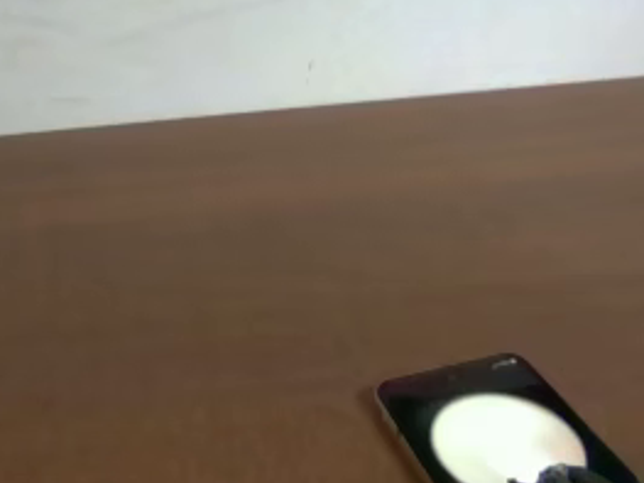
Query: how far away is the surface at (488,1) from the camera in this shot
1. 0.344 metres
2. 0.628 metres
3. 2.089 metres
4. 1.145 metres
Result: 2. 0.628 metres
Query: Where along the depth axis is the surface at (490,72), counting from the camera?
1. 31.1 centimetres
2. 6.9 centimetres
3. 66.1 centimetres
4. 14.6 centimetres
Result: 3. 66.1 centimetres
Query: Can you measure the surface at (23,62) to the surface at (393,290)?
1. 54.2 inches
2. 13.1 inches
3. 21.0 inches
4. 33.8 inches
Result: 2. 13.1 inches
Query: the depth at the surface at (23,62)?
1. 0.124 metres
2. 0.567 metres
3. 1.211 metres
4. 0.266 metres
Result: 2. 0.567 metres
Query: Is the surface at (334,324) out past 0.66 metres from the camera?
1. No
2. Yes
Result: 1. No
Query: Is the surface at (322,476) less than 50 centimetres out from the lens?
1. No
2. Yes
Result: 2. Yes
